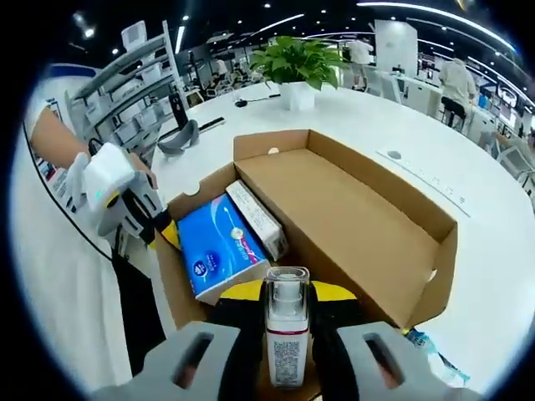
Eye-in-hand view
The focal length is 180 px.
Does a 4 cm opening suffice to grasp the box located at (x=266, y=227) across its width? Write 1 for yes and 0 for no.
1
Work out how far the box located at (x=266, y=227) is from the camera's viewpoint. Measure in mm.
200
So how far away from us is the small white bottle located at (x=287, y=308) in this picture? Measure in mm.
87
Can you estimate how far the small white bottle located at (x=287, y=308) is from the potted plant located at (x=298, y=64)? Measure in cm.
67.4
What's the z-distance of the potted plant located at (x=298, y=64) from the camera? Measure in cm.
47.3
